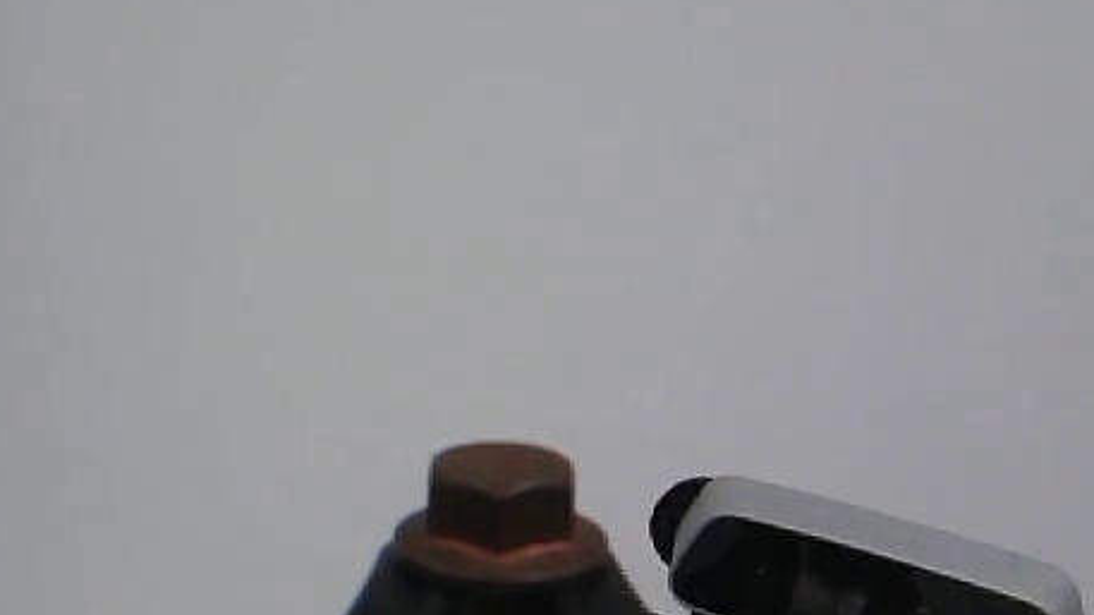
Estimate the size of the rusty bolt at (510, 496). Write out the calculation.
True span ≈ 1.4 cm
Edges: (427, 496), (573, 496)
Span in the image = 573 - 427 = 146 px
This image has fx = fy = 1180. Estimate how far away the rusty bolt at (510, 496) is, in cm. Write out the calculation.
Depth = focal length · true span / span in the image = 1180 · 1.4 / 146 = 11.3 cm
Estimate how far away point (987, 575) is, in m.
0.212
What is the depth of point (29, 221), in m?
0.610
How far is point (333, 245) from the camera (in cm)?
58.2
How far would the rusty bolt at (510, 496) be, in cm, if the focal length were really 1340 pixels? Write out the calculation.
Depth = focal length · true span / span in the image = 1340 · 1.4 / 146 = 12.8 cm
